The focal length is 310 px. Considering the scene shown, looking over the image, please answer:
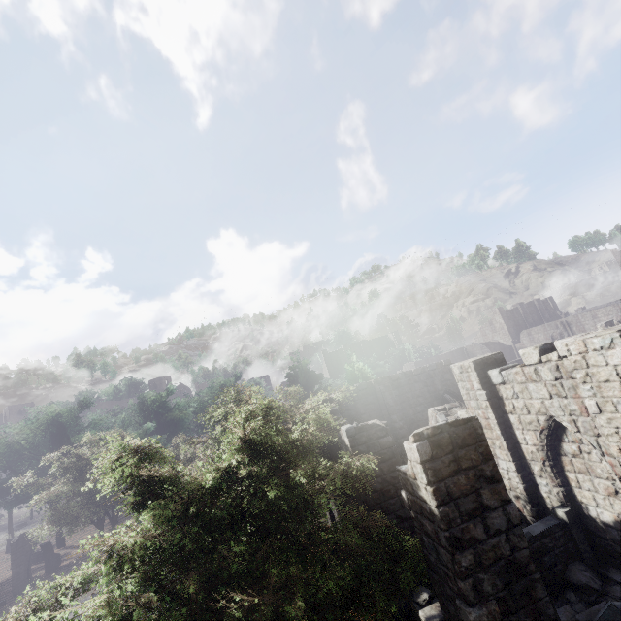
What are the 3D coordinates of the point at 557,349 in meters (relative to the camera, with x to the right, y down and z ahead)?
(6.37, 1.01, 8.01)

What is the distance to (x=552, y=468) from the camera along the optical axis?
9.07 meters

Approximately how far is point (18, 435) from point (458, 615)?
3959 cm

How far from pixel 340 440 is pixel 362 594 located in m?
4.56

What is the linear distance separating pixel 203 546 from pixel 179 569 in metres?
0.52

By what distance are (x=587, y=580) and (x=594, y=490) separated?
86.4 inches

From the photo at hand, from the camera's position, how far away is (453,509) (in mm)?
4918

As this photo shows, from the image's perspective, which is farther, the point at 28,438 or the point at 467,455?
the point at 28,438

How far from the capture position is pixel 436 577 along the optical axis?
546cm

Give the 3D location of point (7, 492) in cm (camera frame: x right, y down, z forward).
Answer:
(-2724, 1634, 2789)

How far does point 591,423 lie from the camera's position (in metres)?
7.62

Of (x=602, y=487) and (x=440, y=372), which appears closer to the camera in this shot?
(x=602, y=487)

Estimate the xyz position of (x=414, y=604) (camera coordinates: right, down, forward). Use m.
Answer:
(2.72, 7.67, 8.11)

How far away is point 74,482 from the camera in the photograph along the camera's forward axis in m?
20.7

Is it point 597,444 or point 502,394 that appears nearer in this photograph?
point 597,444

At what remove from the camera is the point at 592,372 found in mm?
6988

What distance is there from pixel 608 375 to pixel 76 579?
37.8ft

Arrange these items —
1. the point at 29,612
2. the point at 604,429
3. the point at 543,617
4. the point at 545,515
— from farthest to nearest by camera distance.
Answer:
1. the point at 545,515
2. the point at 604,429
3. the point at 29,612
4. the point at 543,617

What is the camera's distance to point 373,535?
19.1ft

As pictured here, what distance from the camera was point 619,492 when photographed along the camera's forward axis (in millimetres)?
7613

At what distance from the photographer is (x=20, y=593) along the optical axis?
20.8 m

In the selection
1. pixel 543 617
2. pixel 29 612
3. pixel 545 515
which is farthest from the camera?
pixel 545 515

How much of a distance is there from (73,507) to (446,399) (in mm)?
25825
